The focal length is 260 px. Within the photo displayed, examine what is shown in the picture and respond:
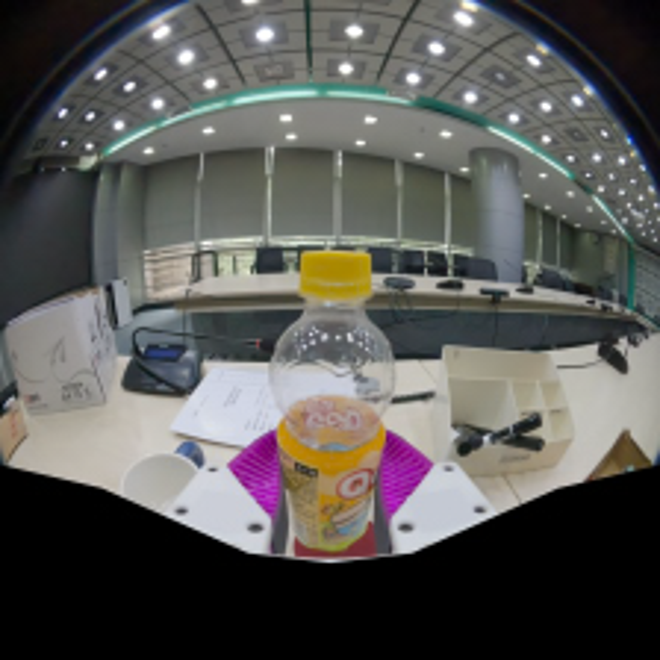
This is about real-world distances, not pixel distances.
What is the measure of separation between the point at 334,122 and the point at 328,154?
4.638 ft

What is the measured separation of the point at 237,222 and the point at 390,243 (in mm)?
3200

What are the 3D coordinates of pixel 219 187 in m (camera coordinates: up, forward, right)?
(2.743, 4.083, -2.141)

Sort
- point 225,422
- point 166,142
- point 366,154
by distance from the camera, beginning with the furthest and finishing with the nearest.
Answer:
point 366,154 → point 166,142 → point 225,422

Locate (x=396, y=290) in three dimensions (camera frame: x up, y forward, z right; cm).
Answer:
(24.3, 156.1, 41.1)

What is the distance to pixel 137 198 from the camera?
3.326 metres

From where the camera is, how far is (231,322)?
1.705 meters

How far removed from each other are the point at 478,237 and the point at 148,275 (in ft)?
20.772

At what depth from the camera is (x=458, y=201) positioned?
5.226 m

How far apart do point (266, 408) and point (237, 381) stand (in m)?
0.104

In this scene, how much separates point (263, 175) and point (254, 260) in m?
1.744

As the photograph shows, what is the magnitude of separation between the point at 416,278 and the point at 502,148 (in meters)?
3.424

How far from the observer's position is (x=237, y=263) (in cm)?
458.4

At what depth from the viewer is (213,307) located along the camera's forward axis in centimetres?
155.6

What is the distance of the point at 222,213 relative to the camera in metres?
4.284

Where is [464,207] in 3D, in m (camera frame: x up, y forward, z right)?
(3.048, 5.303, 3.353)

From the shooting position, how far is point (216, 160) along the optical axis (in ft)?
12.670

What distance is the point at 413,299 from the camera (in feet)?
5.160

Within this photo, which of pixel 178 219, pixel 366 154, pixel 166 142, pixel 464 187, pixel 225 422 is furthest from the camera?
pixel 464 187

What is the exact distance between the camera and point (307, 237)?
4850mm

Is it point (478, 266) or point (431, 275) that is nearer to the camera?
point (478, 266)

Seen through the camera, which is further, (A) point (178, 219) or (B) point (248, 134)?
(A) point (178, 219)

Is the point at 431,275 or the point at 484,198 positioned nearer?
the point at 484,198
